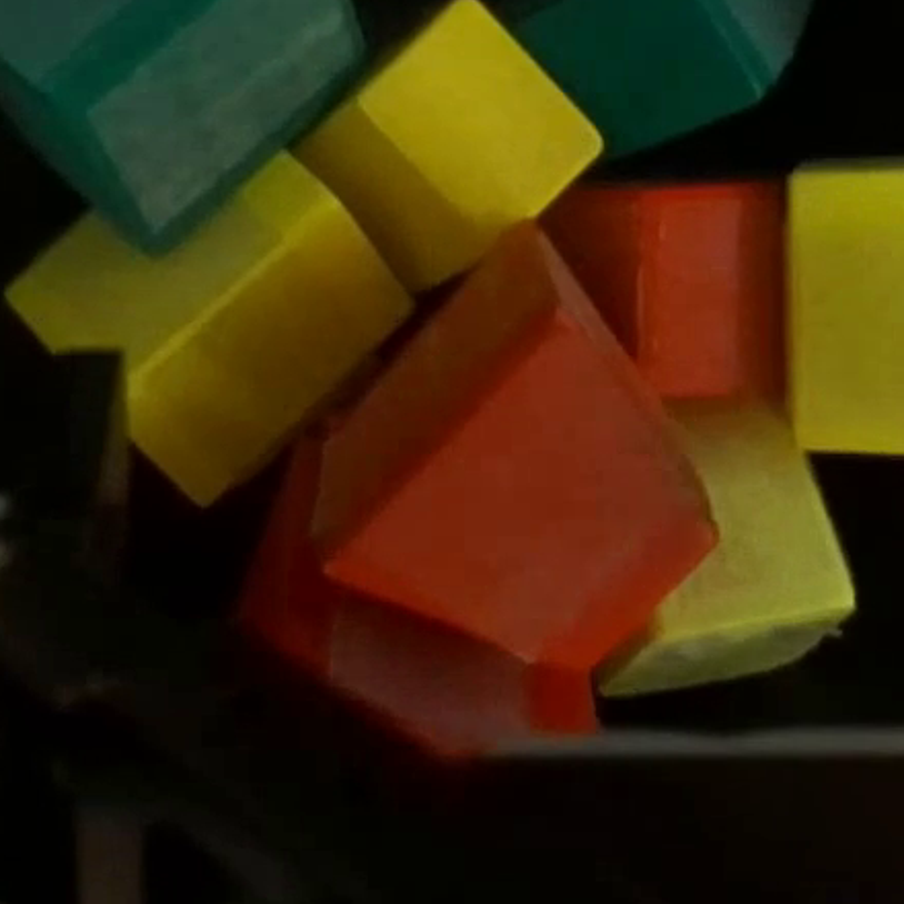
(1) What's the minimum gripper opening that fits around the bright yellow block @ <455, 146>?
[A] 1.2 inches [B] 0.6 inches
Solution: [A]
(2) What's the camera's distance to the bright yellow block @ <455, 146>?
[A] 1.7 inches [B] 7.6 inches [C] 3.6 inches
Solution: [B]
(3) How far from the yellow-green block @ <755, 605> is the bright yellow block @ <455, 146>?
[A] 5.9 inches [B] 25.3 inches [C] 12.2 inches [D] 2.8 inches
Solution: [D]
